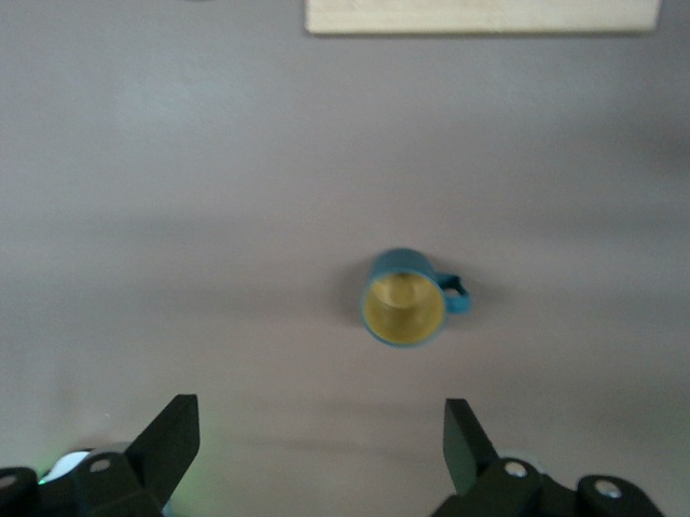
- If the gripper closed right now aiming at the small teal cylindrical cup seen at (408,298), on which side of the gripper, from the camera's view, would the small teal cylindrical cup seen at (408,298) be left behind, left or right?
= right
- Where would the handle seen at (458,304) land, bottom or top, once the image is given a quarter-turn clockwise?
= bottom
